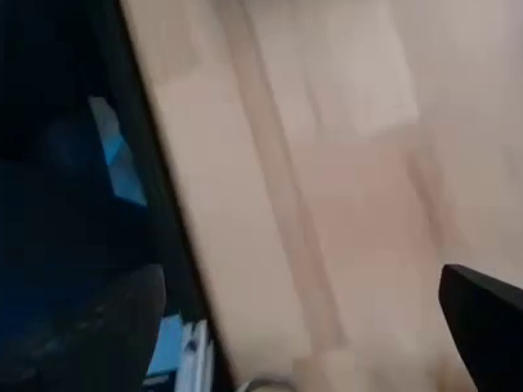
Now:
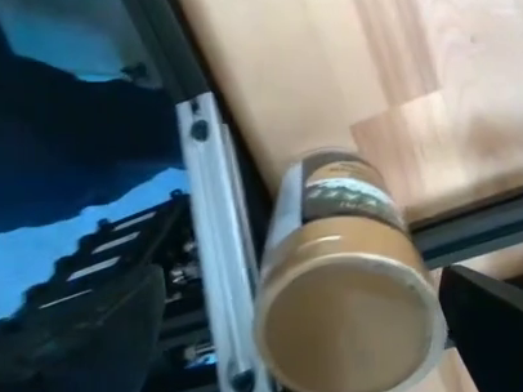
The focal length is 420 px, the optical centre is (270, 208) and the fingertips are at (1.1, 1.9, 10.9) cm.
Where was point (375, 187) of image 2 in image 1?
out of view
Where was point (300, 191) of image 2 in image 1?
out of view
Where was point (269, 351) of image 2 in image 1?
out of view
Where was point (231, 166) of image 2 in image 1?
[205, 378]
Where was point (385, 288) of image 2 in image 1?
out of view
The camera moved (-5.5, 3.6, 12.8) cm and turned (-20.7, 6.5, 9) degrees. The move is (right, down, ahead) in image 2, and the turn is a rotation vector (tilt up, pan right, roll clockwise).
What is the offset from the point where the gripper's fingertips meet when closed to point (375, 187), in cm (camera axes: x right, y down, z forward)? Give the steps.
Same point in image 1: out of view, so can't triangulate
Estimated depth ≈ 17.1 cm
Right of the camera = (x - centre x) · depth / focal length = (375 - 270) · 17.1 / 420 = 4.3 cm
Down from the camera = (y - centre y) · depth / focal length = (187 - 208) · 17.1 / 420 = -0.9 cm
From the fingertips = (right, down, depth) - fingertips = (4.3, -0.9, 17.1) - (1.1, 1.9, 10.9) = (3.2, -2.8, 6.2) cm
Would closing now pinch that exact spot? no
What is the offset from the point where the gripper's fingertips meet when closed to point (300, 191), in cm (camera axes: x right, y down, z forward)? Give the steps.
Same point in image 1: out of view, so can't triangulate
Estimated depth ≈ 17.0 cm
Right of the camera = (x - centre x) · depth / focal length = (300 - 270) · 17.0 / 420 = 1.2 cm
Down from the camera = (y - centre y) · depth / focal length = (191 - 208) · 17.0 / 420 = -0.7 cm
From the fingertips = (right, down, depth) - fingertips = (1.2, -0.7, 17.0) - (1.1, 1.9, 10.9) = (0.1, -2.6, 6.1) cm
Would closing now pinch that exact spot? no
